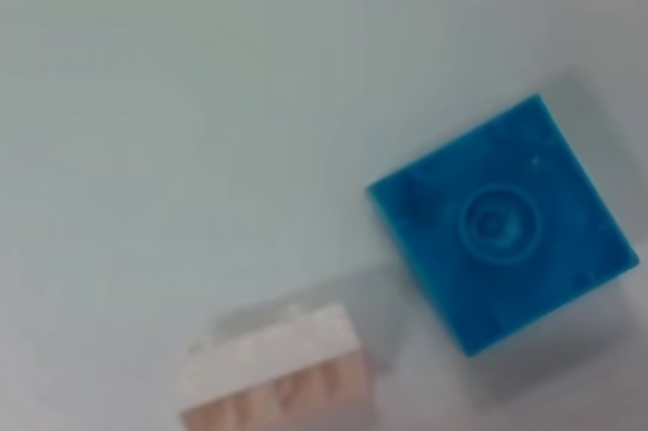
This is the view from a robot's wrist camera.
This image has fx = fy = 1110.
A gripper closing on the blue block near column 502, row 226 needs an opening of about 0.032 meters.
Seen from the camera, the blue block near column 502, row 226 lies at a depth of 0.182 meters.
